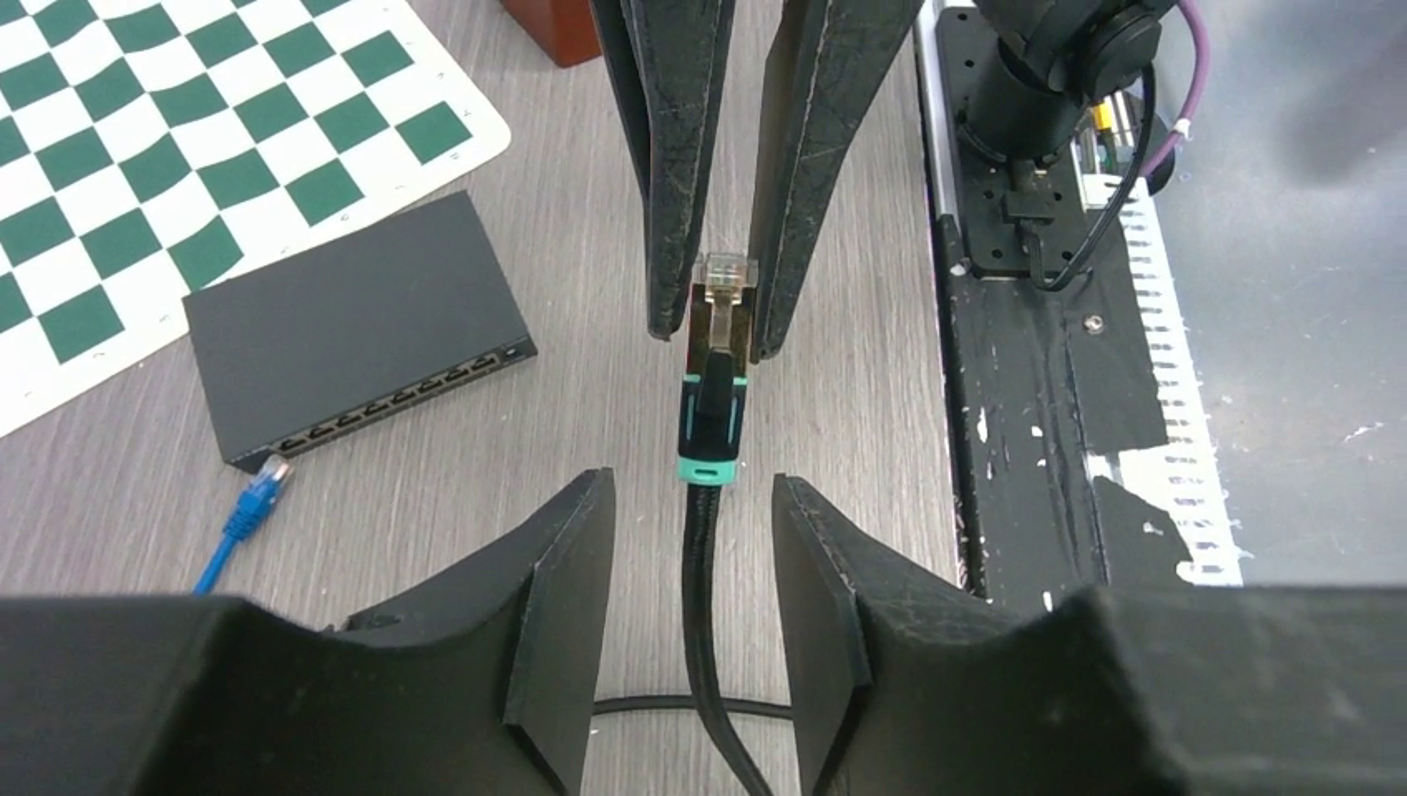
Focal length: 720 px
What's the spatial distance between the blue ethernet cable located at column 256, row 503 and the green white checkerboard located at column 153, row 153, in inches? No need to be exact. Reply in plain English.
They're about 10 inches apart.

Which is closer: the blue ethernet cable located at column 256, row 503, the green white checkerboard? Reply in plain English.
That's the blue ethernet cable.

